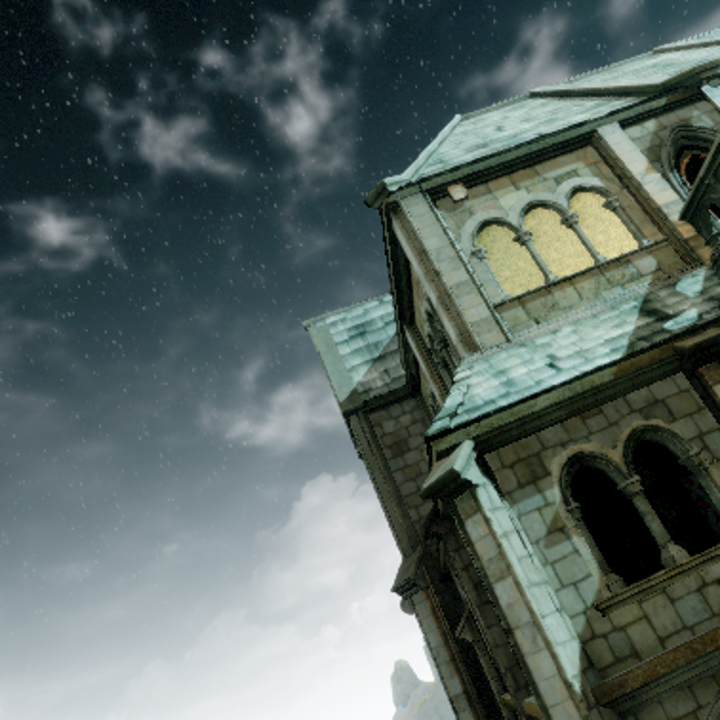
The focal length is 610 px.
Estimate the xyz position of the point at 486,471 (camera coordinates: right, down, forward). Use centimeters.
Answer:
(177, 152, 816)

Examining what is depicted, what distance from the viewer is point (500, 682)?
548 inches

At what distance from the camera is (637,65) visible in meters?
17.9

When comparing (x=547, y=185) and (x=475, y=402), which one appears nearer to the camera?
(x=475, y=402)

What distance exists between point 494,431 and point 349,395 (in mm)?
12390

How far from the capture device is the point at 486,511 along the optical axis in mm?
7670

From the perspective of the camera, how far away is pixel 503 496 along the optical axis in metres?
8.06

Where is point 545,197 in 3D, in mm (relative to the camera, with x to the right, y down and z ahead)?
(3718, -3200, 11796)

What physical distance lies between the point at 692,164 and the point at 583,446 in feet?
68.6

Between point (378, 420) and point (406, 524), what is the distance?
11.7 ft

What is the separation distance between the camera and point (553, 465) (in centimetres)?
820

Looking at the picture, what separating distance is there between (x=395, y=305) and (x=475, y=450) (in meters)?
7.68

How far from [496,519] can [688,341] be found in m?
3.75

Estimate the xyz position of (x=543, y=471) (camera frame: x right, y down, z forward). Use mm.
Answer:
(2569, 1534, 8164)

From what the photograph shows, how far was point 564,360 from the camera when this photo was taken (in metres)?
8.99

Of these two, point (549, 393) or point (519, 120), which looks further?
point (519, 120)

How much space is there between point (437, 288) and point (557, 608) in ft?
19.4

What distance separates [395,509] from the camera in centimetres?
1809

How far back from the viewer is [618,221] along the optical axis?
1157 centimetres

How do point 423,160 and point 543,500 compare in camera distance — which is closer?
point 543,500

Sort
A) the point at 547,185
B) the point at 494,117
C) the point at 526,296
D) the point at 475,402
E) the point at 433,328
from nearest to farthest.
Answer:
the point at 475,402, the point at 526,296, the point at 547,185, the point at 433,328, the point at 494,117

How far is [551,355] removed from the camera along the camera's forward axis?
9.34 meters

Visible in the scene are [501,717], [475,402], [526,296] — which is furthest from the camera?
[501,717]
